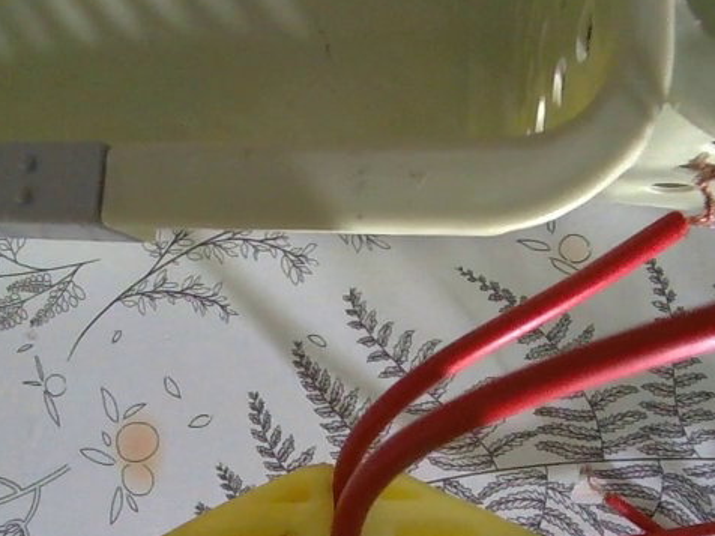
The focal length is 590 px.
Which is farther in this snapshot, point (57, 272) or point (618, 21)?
point (57, 272)

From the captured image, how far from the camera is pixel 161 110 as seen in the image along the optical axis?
0.163 meters

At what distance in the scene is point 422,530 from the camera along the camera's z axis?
0.233 feet

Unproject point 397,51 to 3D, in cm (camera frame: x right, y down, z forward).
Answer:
(1.0, -5.6, 15.3)

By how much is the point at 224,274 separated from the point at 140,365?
35mm

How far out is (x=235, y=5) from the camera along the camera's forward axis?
0.534 feet

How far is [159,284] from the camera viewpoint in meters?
0.161

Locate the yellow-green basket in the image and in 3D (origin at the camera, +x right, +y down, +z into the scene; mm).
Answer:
(376, 200), at (2, -7, 66)

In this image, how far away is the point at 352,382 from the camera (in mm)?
149

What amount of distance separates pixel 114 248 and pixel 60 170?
9.7 cm

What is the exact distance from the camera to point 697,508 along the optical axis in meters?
0.133

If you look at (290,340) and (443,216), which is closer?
(443,216)

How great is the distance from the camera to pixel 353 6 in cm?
15.7

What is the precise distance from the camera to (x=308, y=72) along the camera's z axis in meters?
0.157

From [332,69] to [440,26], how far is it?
0.098 ft

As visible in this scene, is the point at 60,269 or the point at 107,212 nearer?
the point at 107,212

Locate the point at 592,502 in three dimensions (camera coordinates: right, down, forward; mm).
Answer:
(55, 55, 137)

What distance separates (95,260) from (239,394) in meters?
0.058
